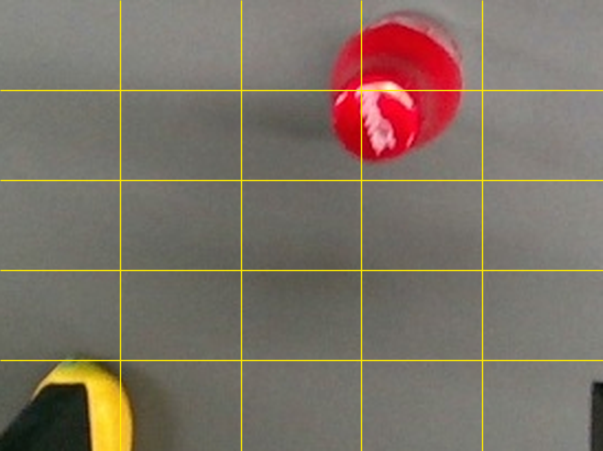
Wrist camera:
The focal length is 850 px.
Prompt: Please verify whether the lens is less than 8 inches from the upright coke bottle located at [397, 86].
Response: No

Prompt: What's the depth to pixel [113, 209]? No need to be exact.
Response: ~18 inches

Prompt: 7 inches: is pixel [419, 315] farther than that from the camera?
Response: Yes

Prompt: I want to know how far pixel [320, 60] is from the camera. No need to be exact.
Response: ~17 inches

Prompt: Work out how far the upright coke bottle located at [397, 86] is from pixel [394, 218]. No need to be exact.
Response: ~8 inches

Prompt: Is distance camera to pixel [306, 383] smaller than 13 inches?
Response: No

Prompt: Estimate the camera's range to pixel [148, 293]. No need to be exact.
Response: ~19 inches

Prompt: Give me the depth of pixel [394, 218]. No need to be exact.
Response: ~17 inches

